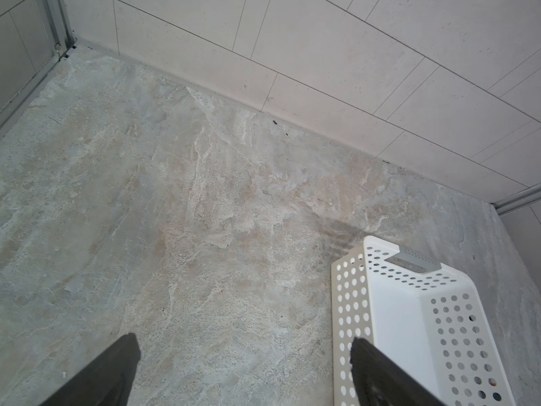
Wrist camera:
> distance camera the spot at pixel (217, 372)
A) 0.241 m
B) 0.429 m
A
> Depth estimate for the spot at pixel (245, 80), please.
A) 0.847 m
B) 0.453 m
B
> So how far is the spot at pixel (245, 80) from the spot at pixel (322, 23)?
A) 0.157 m
B) 0.083 m
A
> Figure out whether the spot at pixel (124, 255) or the spot at pixel (188, 75) is nearer the camera.
A) the spot at pixel (124, 255)
B) the spot at pixel (188, 75)
A
> The spot at pixel (322, 23) vs the spot at pixel (464, 177), which is nearer the lens?
A) the spot at pixel (322, 23)
B) the spot at pixel (464, 177)
A
> Please tell me the depth of the spot at pixel (213, 55) as seen from the camera.
A) 1.718 m
B) 0.418 m
C) 0.848 m
D) 3.484 m
B
